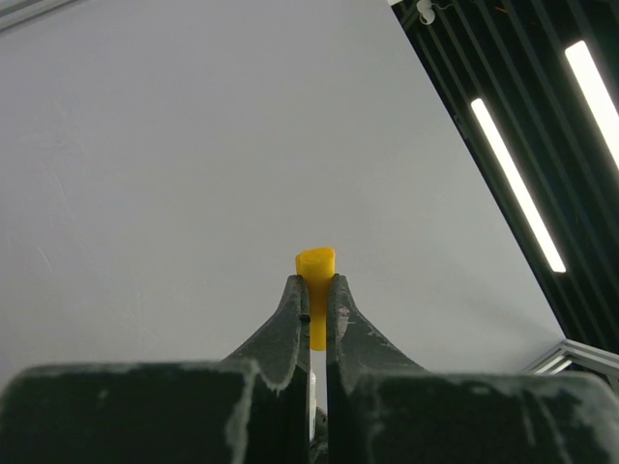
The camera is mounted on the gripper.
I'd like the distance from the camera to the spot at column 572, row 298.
The depth is 281.7 cm.

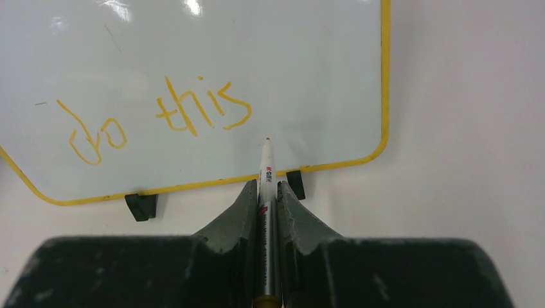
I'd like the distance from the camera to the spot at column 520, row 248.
The depth is 23.7 cm.

